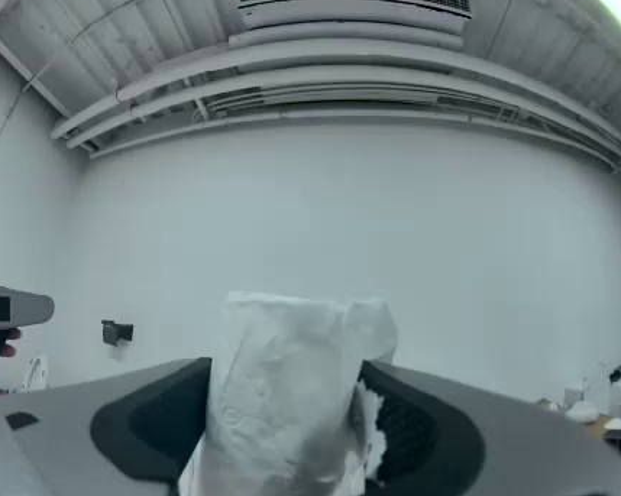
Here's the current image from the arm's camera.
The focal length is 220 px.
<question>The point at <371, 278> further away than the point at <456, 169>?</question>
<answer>Nope</answer>
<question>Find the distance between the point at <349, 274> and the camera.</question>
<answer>105.5 centimetres</answer>
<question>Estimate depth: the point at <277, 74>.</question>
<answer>106.2 centimetres</answer>
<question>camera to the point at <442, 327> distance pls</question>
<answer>96.2 centimetres</answer>
